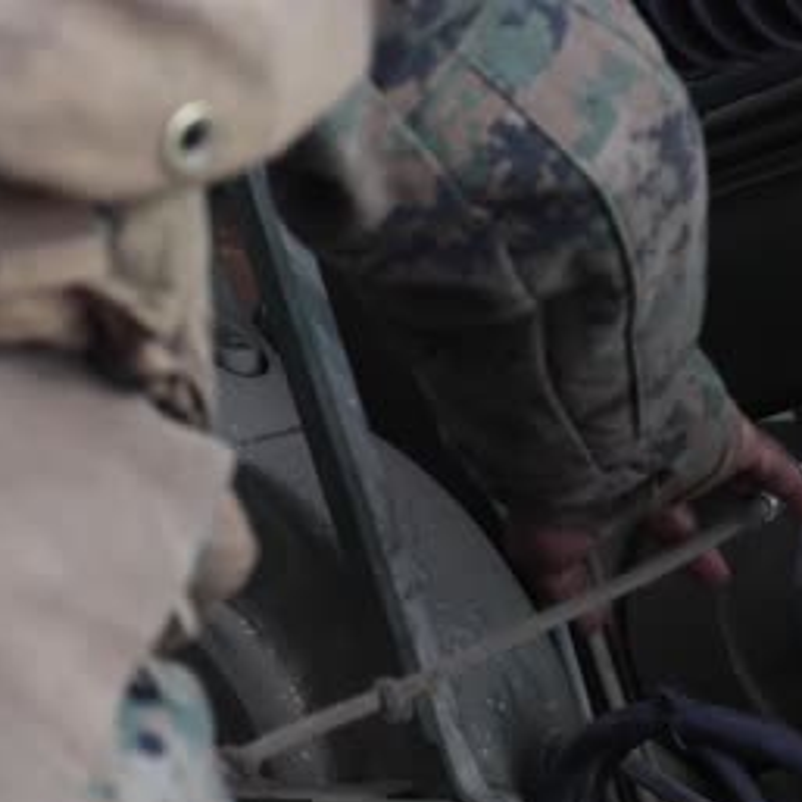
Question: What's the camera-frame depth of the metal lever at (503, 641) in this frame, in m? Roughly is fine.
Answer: I'd estimate 1.5 m.

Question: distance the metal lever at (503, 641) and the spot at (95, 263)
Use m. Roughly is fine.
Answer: That's roughly 0.5 m.

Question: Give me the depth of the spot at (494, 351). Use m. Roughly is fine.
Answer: Looks like 1.4 m.

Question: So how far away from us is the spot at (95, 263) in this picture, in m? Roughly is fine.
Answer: 1.0 m from the camera.

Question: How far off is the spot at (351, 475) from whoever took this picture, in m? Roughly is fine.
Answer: That's 1.6 m.

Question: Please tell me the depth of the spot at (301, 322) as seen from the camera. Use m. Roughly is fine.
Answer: Depth: 1.6 m.

